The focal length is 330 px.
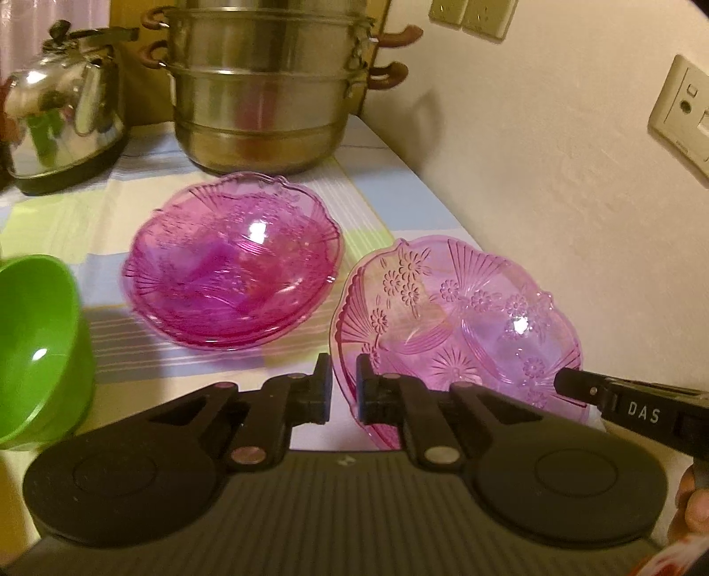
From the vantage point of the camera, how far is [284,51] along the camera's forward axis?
28.4 cm

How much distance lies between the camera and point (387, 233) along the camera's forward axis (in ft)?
1.27

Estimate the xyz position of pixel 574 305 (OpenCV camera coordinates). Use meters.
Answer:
(0.249, 0.026, 0.298)

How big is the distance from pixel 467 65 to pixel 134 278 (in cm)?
47.6

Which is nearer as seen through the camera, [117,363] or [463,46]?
[117,363]

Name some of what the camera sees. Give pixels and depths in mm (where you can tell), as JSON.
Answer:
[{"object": "socket", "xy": [684, 118]}, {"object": "counter", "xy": [399, 208], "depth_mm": 432}, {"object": "pink plate", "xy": [461, 319], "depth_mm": 239}, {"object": "shiny kettle", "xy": [61, 115]}, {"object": "green bowl", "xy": [40, 346]}, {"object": "cream wall", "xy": [553, 155], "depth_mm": 292}]

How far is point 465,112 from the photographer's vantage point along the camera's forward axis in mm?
400

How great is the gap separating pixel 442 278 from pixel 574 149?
218 mm

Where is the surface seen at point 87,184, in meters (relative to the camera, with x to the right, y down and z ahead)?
(-0.371, -0.139, 0.351)

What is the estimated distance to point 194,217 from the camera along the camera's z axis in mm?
297

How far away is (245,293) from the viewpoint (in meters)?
0.28

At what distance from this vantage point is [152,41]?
1.159ft

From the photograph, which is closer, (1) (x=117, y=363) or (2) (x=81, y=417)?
(2) (x=81, y=417)

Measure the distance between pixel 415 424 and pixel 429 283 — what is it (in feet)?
0.57

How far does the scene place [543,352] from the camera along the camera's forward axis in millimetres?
208

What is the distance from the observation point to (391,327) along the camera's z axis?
221 mm

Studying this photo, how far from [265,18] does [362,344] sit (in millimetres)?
324
